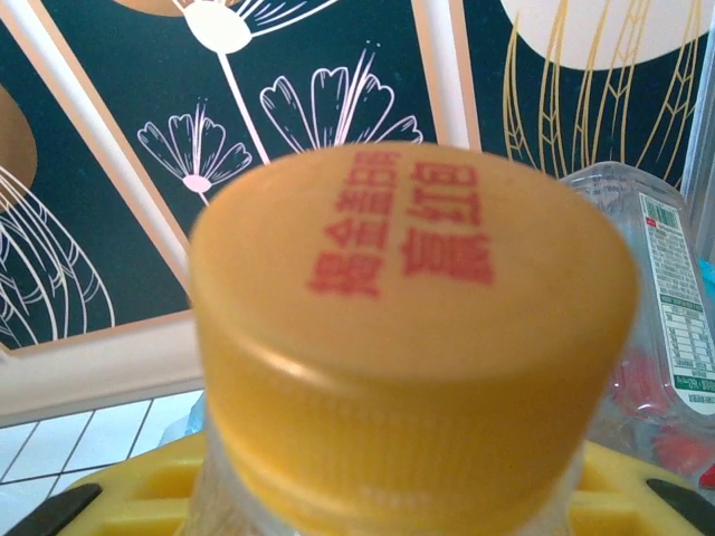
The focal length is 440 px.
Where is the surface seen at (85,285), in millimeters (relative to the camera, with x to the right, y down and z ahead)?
(-353, 16, 569)

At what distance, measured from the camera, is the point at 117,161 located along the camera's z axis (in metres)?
0.466

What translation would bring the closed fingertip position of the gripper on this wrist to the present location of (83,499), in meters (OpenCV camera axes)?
(-0.039, -0.003, -0.034)

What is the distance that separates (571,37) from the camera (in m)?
0.395

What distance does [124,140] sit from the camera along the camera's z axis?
45.2 cm

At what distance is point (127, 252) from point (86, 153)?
5.03 inches

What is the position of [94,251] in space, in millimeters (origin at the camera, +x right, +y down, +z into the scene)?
(-322, -26, 537)

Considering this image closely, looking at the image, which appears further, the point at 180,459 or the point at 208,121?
the point at 208,121

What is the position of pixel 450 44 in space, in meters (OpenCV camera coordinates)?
(0.085, -0.208, 0.399)

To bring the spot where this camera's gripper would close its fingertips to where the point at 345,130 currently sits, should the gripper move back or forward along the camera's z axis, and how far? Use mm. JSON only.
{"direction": "forward", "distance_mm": 354}

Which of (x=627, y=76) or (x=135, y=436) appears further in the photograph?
(x=135, y=436)

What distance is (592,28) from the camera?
39.1cm

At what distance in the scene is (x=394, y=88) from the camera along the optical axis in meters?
0.422

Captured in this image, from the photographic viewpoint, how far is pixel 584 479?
6.3 centimetres

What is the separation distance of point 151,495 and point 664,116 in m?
0.539

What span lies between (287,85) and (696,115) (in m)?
0.405

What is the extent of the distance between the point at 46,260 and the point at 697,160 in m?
0.755

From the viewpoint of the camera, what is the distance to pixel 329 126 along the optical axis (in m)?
0.445

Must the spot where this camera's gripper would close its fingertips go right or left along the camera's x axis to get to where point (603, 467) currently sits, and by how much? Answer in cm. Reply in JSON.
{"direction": "right", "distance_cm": 3.4}

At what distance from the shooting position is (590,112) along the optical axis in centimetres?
43.6

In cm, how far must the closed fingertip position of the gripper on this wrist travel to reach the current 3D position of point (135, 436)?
61.9

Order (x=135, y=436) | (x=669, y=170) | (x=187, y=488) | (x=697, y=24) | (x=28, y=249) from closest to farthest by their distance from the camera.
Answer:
(x=187, y=488), (x=697, y=24), (x=669, y=170), (x=28, y=249), (x=135, y=436)

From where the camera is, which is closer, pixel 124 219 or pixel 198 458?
pixel 198 458

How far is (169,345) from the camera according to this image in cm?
63.6

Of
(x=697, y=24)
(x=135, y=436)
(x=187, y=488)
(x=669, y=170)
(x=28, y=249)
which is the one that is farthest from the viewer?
(x=135, y=436)

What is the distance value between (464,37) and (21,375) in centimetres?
77.2

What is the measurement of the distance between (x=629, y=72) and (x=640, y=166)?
0.107 metres
